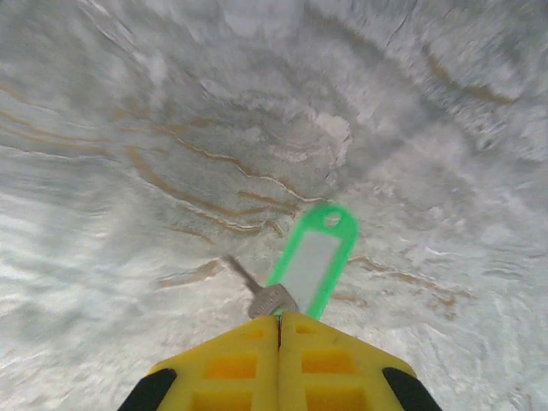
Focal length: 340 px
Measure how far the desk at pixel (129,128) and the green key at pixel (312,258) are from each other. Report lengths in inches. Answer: 3.1 inches
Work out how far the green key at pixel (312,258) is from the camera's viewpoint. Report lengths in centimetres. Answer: Approximately 12.4 centimetres.
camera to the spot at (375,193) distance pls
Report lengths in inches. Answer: It's about 4.8 inches away.
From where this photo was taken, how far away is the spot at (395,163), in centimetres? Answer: That's 11.9 centimetres.
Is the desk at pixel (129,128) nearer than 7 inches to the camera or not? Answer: yep
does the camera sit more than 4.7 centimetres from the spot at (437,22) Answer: yep
